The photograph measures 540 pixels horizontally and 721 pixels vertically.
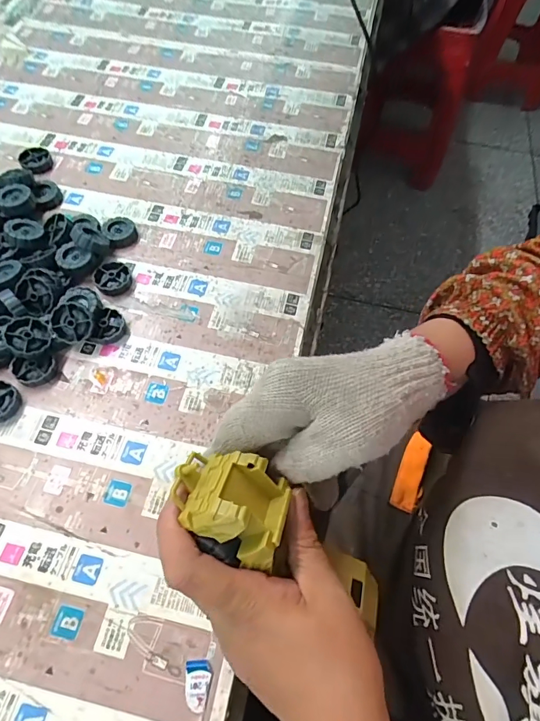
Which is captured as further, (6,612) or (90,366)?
(90,366)

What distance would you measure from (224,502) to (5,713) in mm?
233

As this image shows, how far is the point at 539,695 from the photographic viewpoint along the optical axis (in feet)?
0.696

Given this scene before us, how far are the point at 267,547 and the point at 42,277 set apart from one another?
352 millimetres

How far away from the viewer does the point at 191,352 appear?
16.50 inches

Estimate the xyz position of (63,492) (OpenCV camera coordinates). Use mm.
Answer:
(-176, 112, 352)

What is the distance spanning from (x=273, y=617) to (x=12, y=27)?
933 millimetres

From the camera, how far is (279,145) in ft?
1.818

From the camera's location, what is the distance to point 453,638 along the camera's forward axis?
0.877ft

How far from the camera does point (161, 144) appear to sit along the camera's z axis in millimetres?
558

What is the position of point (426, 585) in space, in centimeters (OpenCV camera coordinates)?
(10.8, 15.5, 28.5)

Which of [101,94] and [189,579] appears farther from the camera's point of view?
[101,94]

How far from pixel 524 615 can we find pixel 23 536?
1.179 ft

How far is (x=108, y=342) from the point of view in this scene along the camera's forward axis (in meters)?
0.415

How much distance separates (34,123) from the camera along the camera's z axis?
58.1cm

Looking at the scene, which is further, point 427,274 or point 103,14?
point 427,274

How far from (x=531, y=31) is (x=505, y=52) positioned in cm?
17.5

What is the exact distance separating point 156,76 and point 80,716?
0.756 metres

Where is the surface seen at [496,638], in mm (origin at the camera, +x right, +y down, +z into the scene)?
(137, 169, 251)

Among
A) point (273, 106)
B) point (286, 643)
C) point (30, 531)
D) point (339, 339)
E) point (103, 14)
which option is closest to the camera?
point (286, 643)

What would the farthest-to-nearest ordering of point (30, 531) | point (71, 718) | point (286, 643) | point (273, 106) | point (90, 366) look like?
point (273, 106), point (90, 366), point (30, 531), point (71, 718), point (286, 643)

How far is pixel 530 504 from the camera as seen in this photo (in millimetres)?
237

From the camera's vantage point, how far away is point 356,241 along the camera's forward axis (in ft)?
4.253
